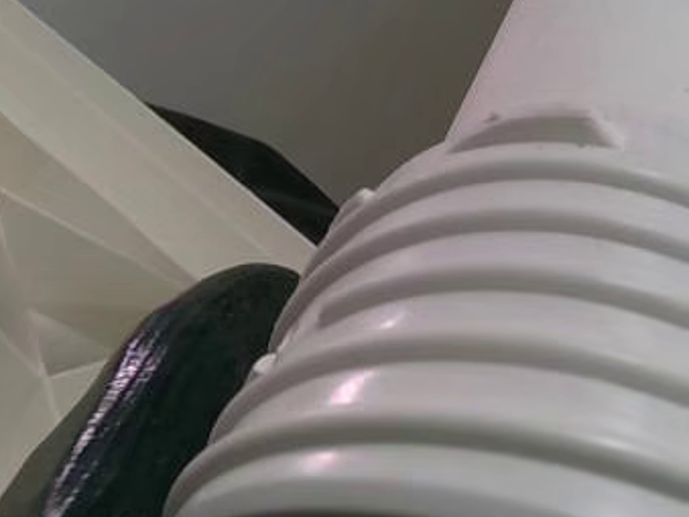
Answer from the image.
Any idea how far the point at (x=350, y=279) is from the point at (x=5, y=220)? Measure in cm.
roughly 21.3 cm

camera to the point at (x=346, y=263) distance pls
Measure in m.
Around 0.063 m.

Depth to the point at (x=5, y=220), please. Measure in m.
It's roughly 0.250 m from the lens.

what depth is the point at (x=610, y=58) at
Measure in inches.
It's about 3.0 in away.

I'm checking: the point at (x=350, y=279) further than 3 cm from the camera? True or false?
True

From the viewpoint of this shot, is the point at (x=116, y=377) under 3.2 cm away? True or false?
False

